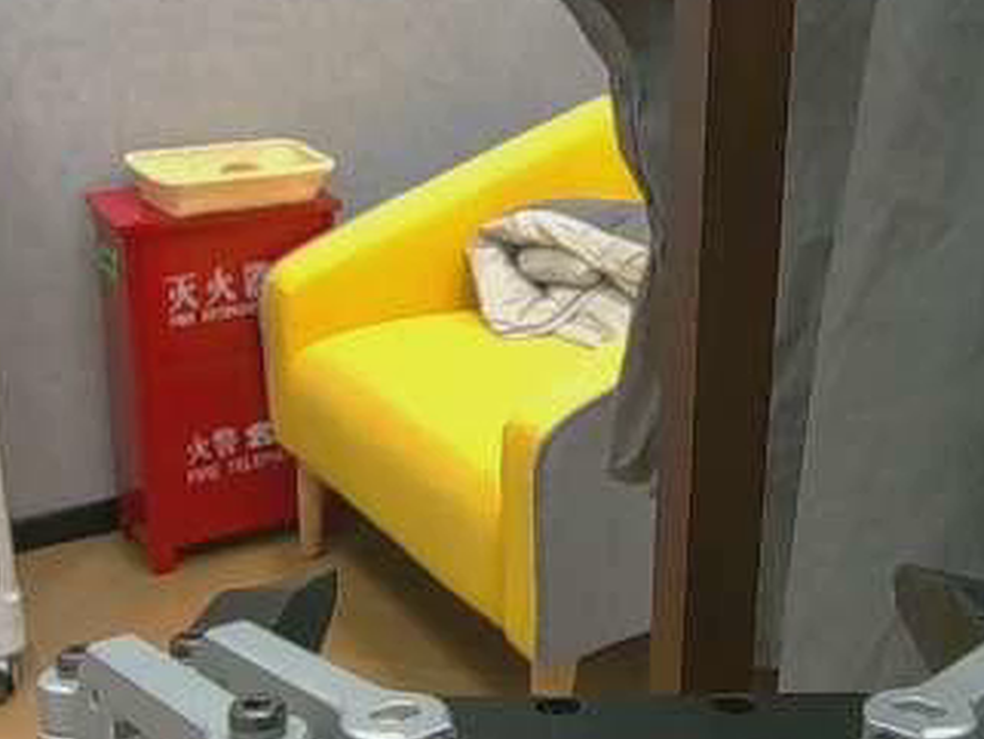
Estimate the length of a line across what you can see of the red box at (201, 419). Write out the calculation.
Real size ~ 53.4 cm
Endpoints: (196, 545), (211, 215)
Apparent size = sqrt((211 - 196)**2 + (545 - 215)**2) = 330 px
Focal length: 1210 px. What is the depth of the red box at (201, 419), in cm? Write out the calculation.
Depth = focal length * real size / apparent size = 1210 * 53.4 / 330 = 195.8 cm
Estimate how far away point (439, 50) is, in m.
2.192
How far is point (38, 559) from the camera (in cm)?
193.0
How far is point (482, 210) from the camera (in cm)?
191.7
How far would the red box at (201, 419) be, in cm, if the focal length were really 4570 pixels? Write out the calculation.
Depth = focal length * real size / apparent size = 4570 * 53.4 / 330 = 739.5 cm
